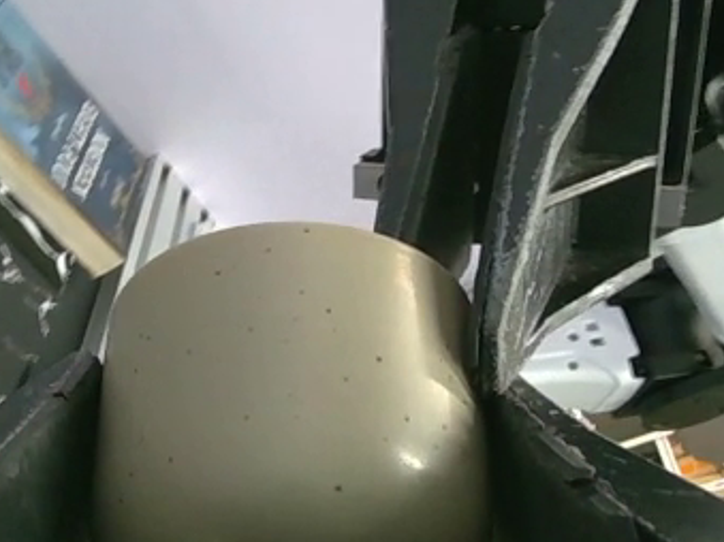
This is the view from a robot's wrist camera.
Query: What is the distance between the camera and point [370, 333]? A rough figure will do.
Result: The distance between the lens and point [370, 333] is 5 inches.
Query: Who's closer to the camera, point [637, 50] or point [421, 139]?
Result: Of point [421, 139] and point [637, 50], the one nearer the lens is point [421, 139].
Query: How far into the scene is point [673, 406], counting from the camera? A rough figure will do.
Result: From the lens, point [673, 406] is about 20 inches away.
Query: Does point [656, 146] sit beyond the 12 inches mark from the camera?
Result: No
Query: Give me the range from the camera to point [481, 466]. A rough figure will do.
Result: Point [481, 466] has a depth from the camera of 5 inches.
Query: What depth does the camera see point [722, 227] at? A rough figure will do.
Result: Relative to the camera, point [722, 227] sits at a depth of 15 inches.
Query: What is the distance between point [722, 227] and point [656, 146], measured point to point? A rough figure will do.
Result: Between point [722, 227] and point [656, 146], the distance is 9 inches.
